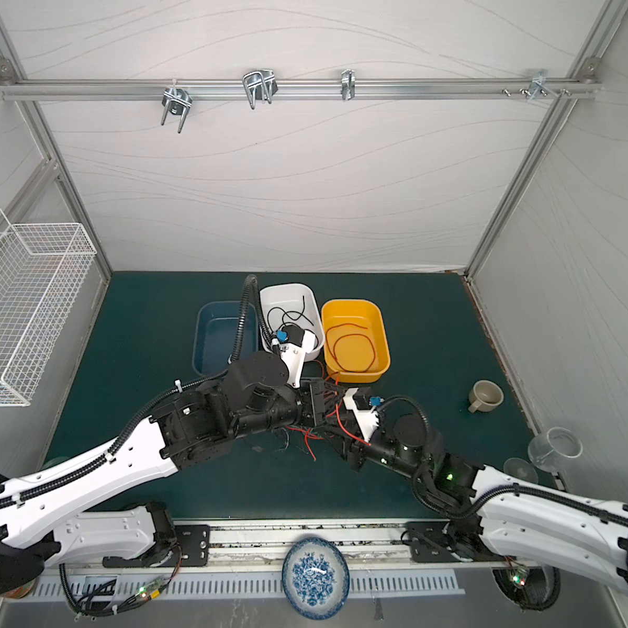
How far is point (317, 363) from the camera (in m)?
1.018
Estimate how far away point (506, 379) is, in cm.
100.2
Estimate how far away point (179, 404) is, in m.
0.474
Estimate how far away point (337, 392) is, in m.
0.616
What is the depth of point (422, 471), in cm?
60.3
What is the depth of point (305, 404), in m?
0.546
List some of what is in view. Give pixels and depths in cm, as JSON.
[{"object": "red cable in yellow bin", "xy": [333, 348], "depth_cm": 105.0}, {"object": "beige mug", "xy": [484, 395], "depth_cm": 95.5}, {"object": "clear glass jar", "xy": [544, 453], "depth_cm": 72.2}]
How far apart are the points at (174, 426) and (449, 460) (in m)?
0.469
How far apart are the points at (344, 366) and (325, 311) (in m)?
0.159
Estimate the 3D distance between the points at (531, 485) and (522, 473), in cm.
34.9
